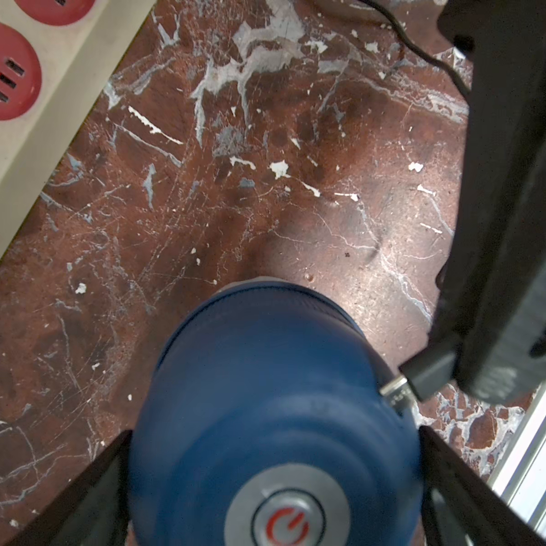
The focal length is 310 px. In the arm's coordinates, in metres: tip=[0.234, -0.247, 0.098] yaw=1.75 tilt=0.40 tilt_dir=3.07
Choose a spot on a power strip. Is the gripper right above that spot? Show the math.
Power strip: pixel (58, 108)
Spot straight below the gripper: (271, 444)
Error right in the image ≈ -0.091 m
Error up in the image ≈ 0.117 m
Image right, in the arm's axes = (cos(yaw), sin(yaw)) = (cos(1.75), sin(1.75)) = (-0.178, 0.984)
Image up, in the arm's axes = (-sin(yaw), cos(yaw)) = (-0.984, -0.178)
Move = error right * image right + error up * image up = -0.091 * (-0.178, 0.984) + 0.117 * (-0.984, -0.178) = (-0.099, -0.110) m
Target = tip + move = (0.234, -0.247) + (-0.099, -0.110) = (0.135, -0.357) m
Length of the move = sqrt((-0.099)^2 + (-0.110)^2) = 0.148 m
Lined up (within 0.02 m)? 0.148 >= 0.02, so no
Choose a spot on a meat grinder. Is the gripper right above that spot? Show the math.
Meat grinder: pixel (262, 401)
Spot straight below the gripper: (271, 444)
Error right in the image ≈ -0.005 m
Error up in the image ≈ 0.024 m
Image right, in the arm's axes = (cos(yaw), sin(yaw)) = (cos(1.75), sin(1.75)) = (-0.178, 0.984)
Image up, in the arm's axes = (-sin(yaw), cos(yaw)) = (-0.984, -0.178)
Move = error right * image right + error up * image up = -0.005 * (-0.178, 0.984) + 0.024 * (-0.984, -0.178) = (-0.023, -0.009) m
Target = tip + move = (0.234, -0.247) + (-0.023, -0.009) = (0.211, -0.256) m
Length of the move = sqrt((-0.023)^2 + (-0.009)^2) = 0.025 m
Lined up (within 0.02 m)? 0.025 >= 0.02, so no
